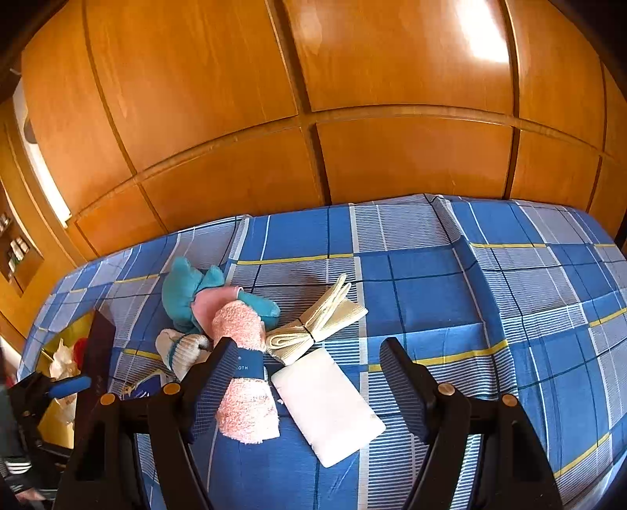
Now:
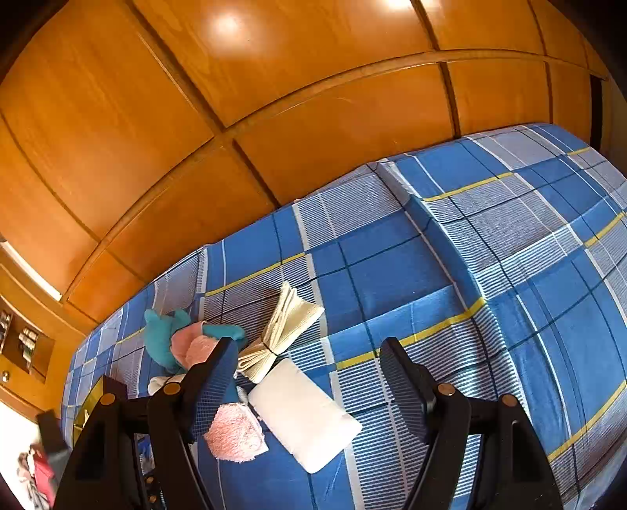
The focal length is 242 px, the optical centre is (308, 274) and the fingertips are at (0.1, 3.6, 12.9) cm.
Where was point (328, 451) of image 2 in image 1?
[345, 448]
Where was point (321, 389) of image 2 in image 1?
[353, 385]
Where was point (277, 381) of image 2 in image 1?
[307, 368]
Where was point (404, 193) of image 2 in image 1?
[455, 232]
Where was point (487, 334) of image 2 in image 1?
[503, 371]
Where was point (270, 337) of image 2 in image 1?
[315, 322]
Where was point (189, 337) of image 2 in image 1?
[221, 299]
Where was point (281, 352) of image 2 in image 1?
[318, 340]
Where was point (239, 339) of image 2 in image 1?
[274, 317]
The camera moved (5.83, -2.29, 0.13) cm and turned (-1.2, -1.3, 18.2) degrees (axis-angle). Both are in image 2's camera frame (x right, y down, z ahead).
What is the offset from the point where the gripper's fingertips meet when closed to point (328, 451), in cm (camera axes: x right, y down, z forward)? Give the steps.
Same point in image 1: (345, 448)
Lens distortion: too large to triangulate
Depth ≈ 14.4 cm
Right of the camera ≈ 1.5 cm
Down from the camera ≈ 13.1 cm
From the fingertips = (right, down, depth) − fingertips = (1.5, 13.1, 14.4) − (0.1, 3.6, 12.9) = (1.4, 9.5, 1.5) cm
Between the fingers? no
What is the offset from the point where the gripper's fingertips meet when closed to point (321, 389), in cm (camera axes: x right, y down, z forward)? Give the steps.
Same point in image 1: (353, 385)
Lens distortion: too large to triangulate
Depth ≈ 18.3 cm
Right of the camera ≈ 1.1 cm
Down from the camera ≈ 9.4 cm
From the fingertips = (right, down, depth) − fingertips = (1.1, 9.4, 18.3) − (0.1, 3.6, 12.9) = (1.0, 5.8, 5.4) cm
Between the fingers? no
